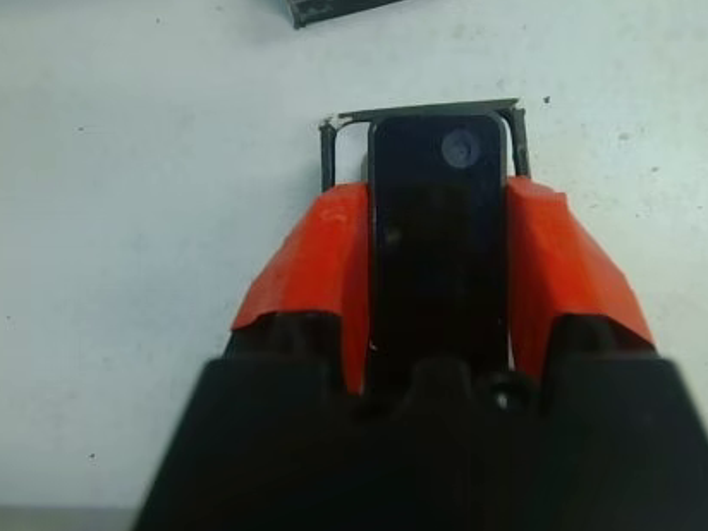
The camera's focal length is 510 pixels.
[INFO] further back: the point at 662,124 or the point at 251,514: The point at 662,124.
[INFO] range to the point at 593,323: 6.8 centimetres.
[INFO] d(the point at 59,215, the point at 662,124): 17.0 centimetres.
